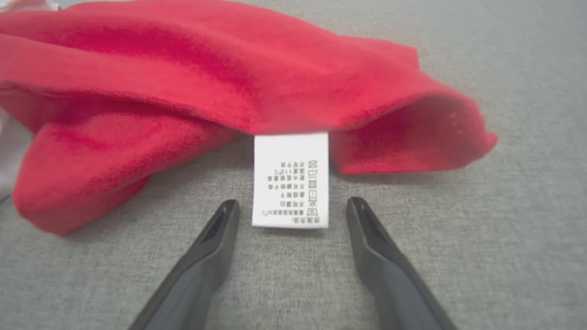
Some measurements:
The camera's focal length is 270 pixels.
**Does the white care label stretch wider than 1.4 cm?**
Yes

